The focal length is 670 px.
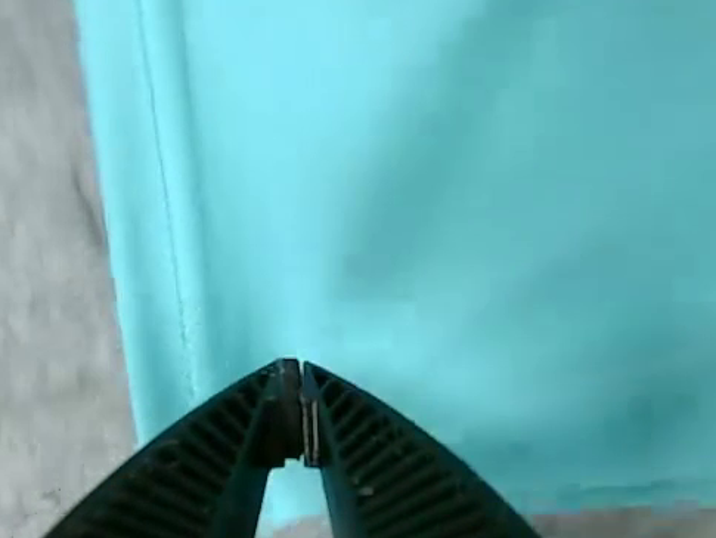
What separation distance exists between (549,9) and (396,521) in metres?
0.106

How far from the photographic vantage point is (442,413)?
0.543 ft

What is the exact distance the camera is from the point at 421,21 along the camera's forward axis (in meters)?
0.138

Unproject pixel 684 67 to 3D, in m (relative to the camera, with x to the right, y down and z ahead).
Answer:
(0.069, -0.042, 0.146)

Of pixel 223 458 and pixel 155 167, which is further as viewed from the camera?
pixel 155 167

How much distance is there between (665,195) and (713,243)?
17 millimetres

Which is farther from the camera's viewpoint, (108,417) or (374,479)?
(108,417)

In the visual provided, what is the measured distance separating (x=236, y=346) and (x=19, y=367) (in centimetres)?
5.1

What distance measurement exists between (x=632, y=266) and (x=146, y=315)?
4.41 inches

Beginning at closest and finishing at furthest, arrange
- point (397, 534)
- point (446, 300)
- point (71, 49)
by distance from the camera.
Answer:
1. point (397, 534)
2. point (71, 49)
3. point (446, 300)

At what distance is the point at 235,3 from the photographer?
0.134 metres

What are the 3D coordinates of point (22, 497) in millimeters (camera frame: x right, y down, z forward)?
(-83, 56, 162)

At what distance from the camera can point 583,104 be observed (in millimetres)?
146

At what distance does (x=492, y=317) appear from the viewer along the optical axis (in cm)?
15.9

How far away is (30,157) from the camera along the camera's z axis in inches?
5.51

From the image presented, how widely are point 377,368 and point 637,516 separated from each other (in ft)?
0.266

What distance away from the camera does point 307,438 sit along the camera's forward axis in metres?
0.117

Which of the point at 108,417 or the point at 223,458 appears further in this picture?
the point at 108,417

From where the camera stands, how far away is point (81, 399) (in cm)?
15.6

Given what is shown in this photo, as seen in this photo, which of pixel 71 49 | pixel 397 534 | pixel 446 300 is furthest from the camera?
pixel 446 300

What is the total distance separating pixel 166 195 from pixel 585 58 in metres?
0.094

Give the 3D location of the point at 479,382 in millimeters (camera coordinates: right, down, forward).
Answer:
(29, 27, 164)

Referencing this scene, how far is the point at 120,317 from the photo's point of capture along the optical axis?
0.151 m
